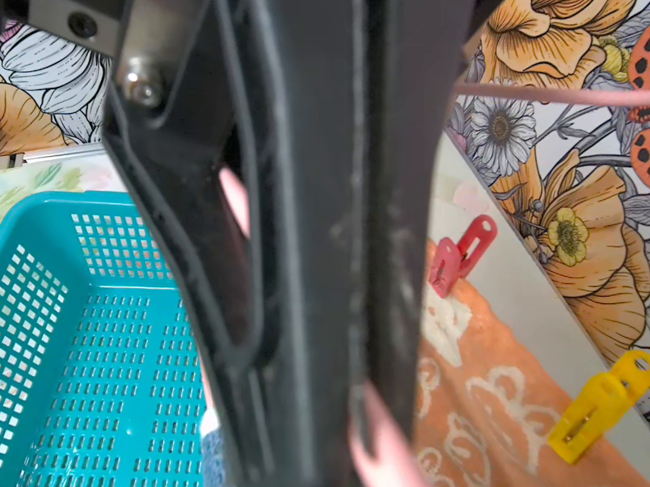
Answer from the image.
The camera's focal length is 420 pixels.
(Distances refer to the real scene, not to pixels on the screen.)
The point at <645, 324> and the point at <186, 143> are 20.2 inches apart.
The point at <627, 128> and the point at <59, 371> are 23.2 inches apart.
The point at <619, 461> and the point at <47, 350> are 17.4 inches apart.
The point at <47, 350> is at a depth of 15.4 inches.
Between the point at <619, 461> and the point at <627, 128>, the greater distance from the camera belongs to the point at <627, 128>.
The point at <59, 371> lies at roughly 15.4 inches from the camera.
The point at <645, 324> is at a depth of 17.6 inches.
